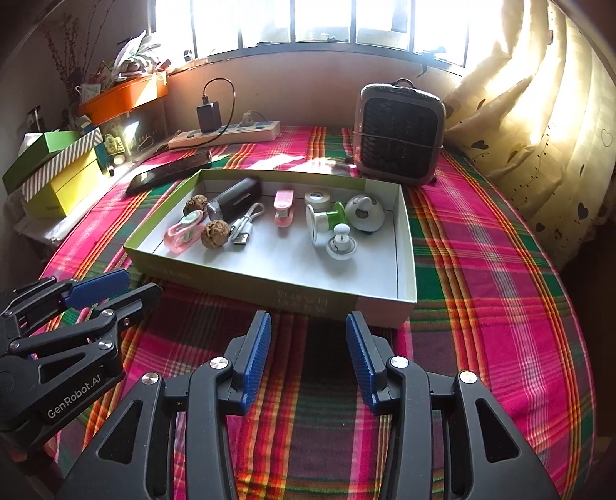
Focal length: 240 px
Tell me if pixel column 287, row 250 is farther away than the shallow cardboard box at column 270, row 287.
Answer: yep
Tell me if pixel column 434, row 291 is farther away than pixel column 407, row 379.
Answer: yep
Tell me if pixel column 402, row 183 is farther away than pixel column 341, row 395.
Answer: yep
Tell me if pixel column 259, row 299 is farther away than pixel column 133, row 210.
Answer: nope
Give the 3D distance separating the shallow cardboard box at column 270, row 287 and pixel column 133, row 210.
Answer: 27.4 centimeters
